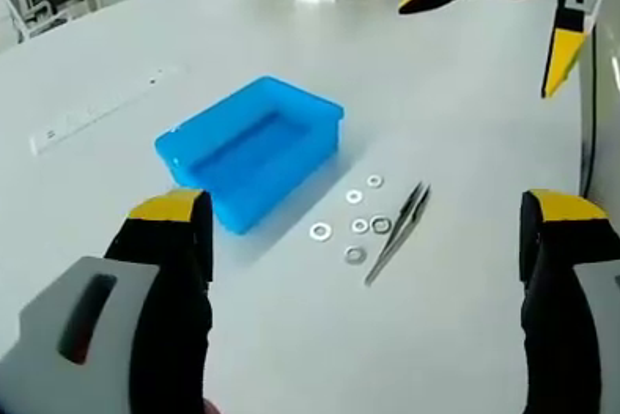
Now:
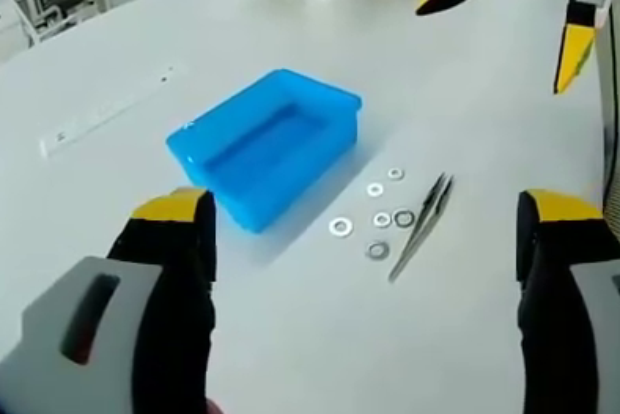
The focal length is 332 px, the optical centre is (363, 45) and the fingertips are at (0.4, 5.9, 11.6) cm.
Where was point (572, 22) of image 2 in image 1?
[560, 27]
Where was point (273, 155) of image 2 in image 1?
[257, 159]
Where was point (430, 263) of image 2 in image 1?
[409, 268]
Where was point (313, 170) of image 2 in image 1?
[296, 176]
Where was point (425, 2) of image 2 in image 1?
[409, 0]
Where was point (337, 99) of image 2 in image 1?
[320, 108]
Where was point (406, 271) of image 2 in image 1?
[382, 276]
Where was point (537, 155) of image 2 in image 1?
[519, 162]
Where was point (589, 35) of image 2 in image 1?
[578, 41]
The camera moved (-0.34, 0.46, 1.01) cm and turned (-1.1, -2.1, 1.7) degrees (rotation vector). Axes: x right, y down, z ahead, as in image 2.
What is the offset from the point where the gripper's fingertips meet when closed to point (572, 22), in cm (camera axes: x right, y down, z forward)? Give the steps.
Match in image 1: (560, 27)
Lens distortion: too large to triangulate
Depth ≈ 19.7 cm
Right of the camera ≈ 14.4 cm
Down from the camera ≈ -1.5 cm
From the fingertips = (right, down, depth) − fingertips = (14.4, -1.5, 19.7) − (0.4, 5.9, 11.6) = (14.0, -7.4, 8.1) cm
Is that point where the fingertips would close? no
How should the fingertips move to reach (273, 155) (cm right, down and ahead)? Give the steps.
Match in image 1: (257, 159)
Lens distortion: too large to triangulate
Depth ≈ 32.1 cm
Right of the camera ≈ -9.3 cm
Down from the camera ≈ 11.4 cm
From the fingertips = (right, down, depth) − fingertips = (-9.3, 11.4, 32.1) − (0.4, 5.9, 11.6) = (-9.7, 5.5, 20.5) cm
Is that point where the fingertips would close? no
